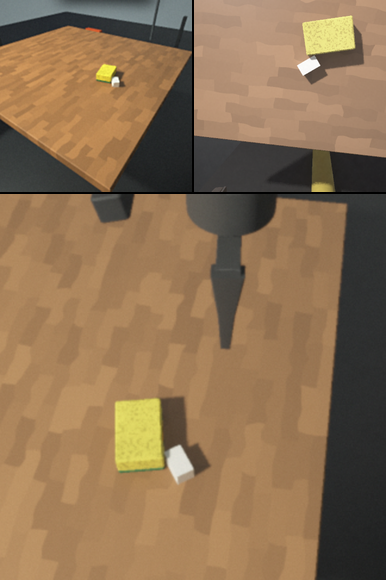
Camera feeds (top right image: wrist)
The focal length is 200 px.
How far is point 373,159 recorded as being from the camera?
3.587ft

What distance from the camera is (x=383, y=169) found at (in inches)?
39.21

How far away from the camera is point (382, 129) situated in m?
0.41

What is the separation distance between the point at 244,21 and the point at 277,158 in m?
0.79

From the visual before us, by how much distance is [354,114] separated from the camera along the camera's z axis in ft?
1.36

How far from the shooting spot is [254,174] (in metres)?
0.91

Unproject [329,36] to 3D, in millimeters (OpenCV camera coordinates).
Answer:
(71, -106, 362)

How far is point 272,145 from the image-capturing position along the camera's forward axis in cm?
117.9

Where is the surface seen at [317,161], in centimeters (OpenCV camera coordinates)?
(12.4, 29.6, 91.0)

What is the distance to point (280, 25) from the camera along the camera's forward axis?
40.0 cm

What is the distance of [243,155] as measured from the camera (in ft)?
3.46

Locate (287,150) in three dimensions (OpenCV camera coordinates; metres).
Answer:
(-0.011, 0.301, 1.134)

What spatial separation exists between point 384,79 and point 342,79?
0.08 meters

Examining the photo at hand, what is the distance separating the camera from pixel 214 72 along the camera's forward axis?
1.427ft
